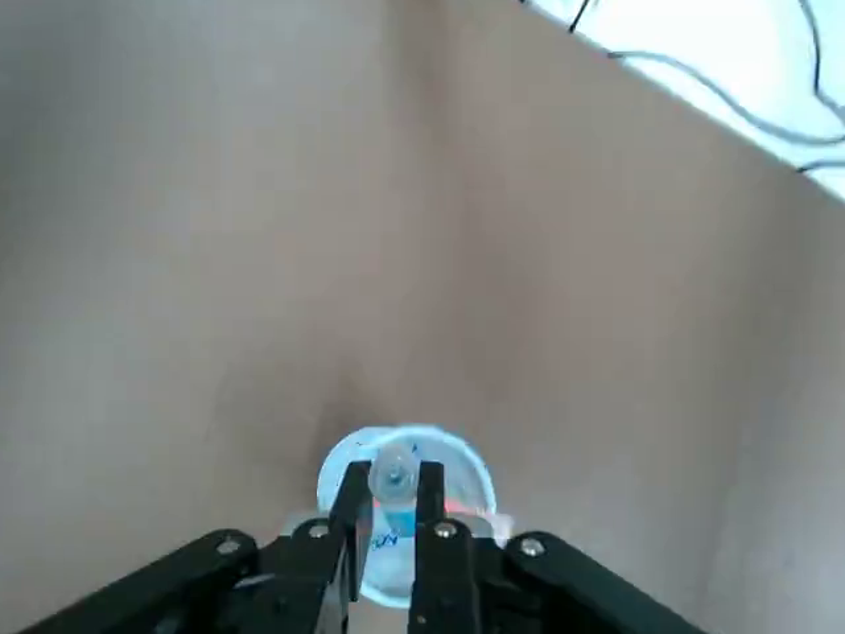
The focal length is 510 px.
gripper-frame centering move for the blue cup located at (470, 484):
Right 1.1 in, down 1.0 in.
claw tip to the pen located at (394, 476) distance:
0.2 in.
